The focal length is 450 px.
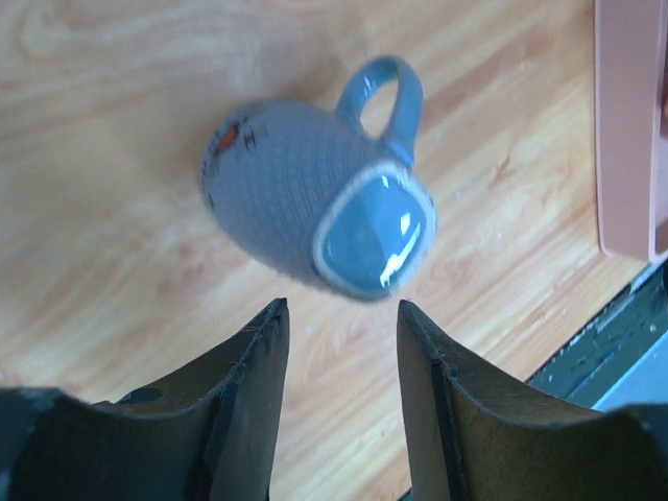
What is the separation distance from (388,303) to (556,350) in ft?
0.697

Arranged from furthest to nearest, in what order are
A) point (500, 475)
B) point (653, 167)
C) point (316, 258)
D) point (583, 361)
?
point (583, 361)
point (653, 167)
point (316, 258)
point (500, 475)

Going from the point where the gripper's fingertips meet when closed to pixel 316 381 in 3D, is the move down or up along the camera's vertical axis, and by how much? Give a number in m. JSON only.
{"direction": "down", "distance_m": 0.059}

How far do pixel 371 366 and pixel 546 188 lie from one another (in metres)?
0.172

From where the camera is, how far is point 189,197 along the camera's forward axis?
19.6 cm

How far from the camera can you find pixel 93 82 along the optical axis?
16.5 cm

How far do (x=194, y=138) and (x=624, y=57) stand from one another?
10.27 inches

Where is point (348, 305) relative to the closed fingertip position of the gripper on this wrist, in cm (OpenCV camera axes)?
(0.6, 1.3, 11.1)

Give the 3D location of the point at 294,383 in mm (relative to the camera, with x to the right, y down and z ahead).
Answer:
(-23, 77, 262)

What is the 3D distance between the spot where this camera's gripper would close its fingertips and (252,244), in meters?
0.038

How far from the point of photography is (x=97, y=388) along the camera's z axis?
8.11 inches

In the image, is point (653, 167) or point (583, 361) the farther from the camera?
point (583, 361)

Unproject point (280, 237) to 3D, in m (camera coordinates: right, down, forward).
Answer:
(-0.017, -0.004, 0.141)

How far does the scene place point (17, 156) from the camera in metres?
0.162

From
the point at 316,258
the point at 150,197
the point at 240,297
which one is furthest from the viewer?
the point at 240,297

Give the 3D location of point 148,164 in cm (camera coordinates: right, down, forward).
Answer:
(-7.4, -3.5, 18.3)

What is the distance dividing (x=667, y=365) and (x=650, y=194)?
0.343 metres

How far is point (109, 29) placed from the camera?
16.1 cm

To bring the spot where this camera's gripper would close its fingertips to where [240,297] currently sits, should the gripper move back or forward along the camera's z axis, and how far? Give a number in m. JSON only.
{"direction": "forward", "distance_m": 0.076}

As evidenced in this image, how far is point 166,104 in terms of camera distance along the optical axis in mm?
178

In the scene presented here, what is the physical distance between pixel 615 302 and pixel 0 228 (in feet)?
1.525

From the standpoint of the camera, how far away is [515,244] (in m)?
0.314

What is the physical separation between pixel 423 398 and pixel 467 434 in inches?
1.29

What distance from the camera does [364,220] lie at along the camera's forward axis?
0.132 m

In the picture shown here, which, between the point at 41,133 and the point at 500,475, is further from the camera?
the point at 41,133

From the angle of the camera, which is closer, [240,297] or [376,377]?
[240,297]

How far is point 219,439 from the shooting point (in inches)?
2.51
